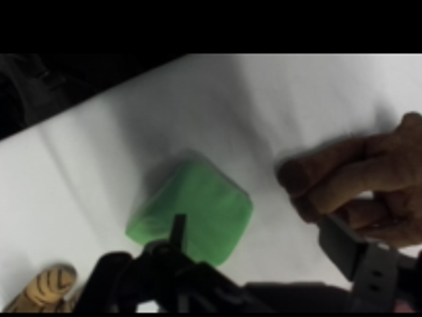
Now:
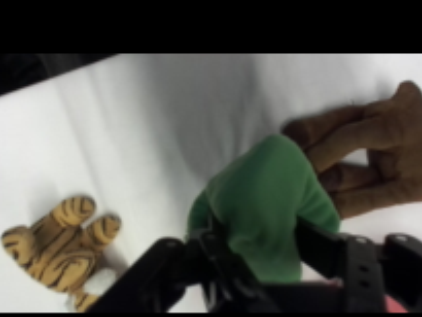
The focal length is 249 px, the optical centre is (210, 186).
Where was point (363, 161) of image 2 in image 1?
[368, 194]
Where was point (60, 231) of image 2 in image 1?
[38, 312]
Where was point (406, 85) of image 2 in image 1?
[411, 117]
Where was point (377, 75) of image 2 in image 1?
[375, 101]
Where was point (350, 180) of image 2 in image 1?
[358, 219]
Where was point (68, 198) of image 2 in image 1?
[44, 272]
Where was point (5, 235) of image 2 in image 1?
out of view
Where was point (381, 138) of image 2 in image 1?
[391, 180]
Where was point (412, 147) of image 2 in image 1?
out of view
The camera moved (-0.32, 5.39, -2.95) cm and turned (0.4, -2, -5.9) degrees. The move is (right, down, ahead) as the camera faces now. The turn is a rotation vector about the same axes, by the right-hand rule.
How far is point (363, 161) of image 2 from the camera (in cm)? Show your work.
Same point in image 1: (368, 194)
Lens distortion: small
With the camera's turn undone = (368, 194) rotated by (-0.4, 2, 5.9) degrees = (379, 213)
Disparity in y = 213 - 161 = 52 px
Pixels from centre = 213 - 186 = 27 px
Depth = (focal length · move down - pixels from centre · move ahead) / disparity = (249 · 5.39 - 27 · (-2.95)) / 52 = (1342.11 - (-79.65)) / 52 = 1421.76 / 52 = 27.3 cm
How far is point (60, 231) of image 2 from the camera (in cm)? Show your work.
Same point in image 1: (38, 312)
Lens distortion: small
With the camera's turn undone = (38, 312) rotated by (-0.4, 2, 5.9) degrees = (38, 294)
Disparity in y = 294 - 231 = 63 px
Pixels from centre = 294 - 186 = 108 px
Depth = (focal length · move down - pixels from centre · move ahead) / disparity = (249 · 5.39 - 108 · (-2.95)) / 63 = (1342.11 - (-318.6)) / 63 = 1660.71 / 63 = 26.4 cm
